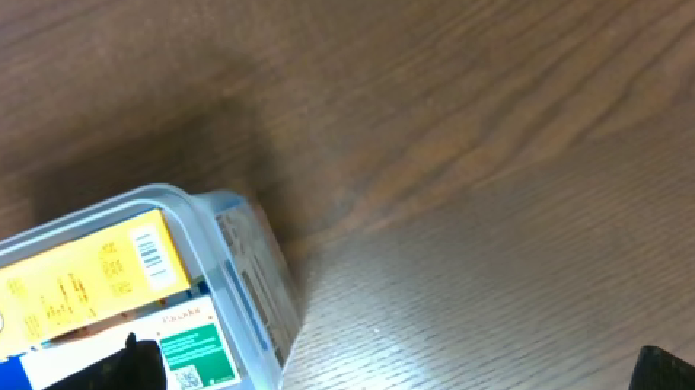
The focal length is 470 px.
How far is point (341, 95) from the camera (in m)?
0.291
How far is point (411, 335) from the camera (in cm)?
31.1
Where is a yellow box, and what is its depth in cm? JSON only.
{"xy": [114, 269], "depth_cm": 21.8}
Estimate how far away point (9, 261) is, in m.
0.222
